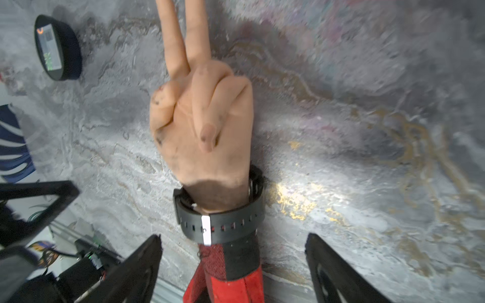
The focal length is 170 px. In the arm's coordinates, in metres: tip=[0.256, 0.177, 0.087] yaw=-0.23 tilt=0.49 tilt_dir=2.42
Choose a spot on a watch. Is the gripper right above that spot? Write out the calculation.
Watch: at (221, 227)
Spot straight below the gripper: (256, 210)
Gap right in the picture ≈ -0.021 m
Gap up in the picture ≈ -0.010 m
Picture right, in the arm's axes = (cos(yaw), sin(yaw)) = (cos(-0.23), sin(-0.23)) = (0.974, -0.228)
Picture up, in the arm's axes = (-sin(yaw), cos(yaw)) = (0.228, 0.974)
Move = gap right × picture right + gap up × picture up = -0.021 × (0.974, -0.228) + (-0.010) × (0.228, 0.974) = (-0.023, -0.005) m
New position = tip + move = (0.256, 0.177) + (-0.023, -0.005) = (0.233, 0.172) m
Length of the move = √((-0.023)² + (-0.005)²) = 0.024 m
Lined up (within 0.02 m)? 0.024 ≥ 0.02, so no
